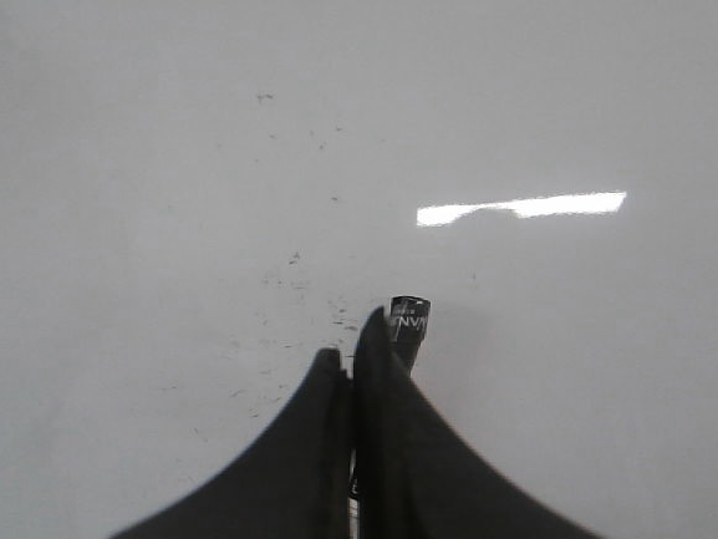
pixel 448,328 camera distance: 13.6 in
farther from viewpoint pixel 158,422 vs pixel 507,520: pixel 158,422
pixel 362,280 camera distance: 13.7 in
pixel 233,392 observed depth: 13.8 in
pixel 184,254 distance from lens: 13.7 in
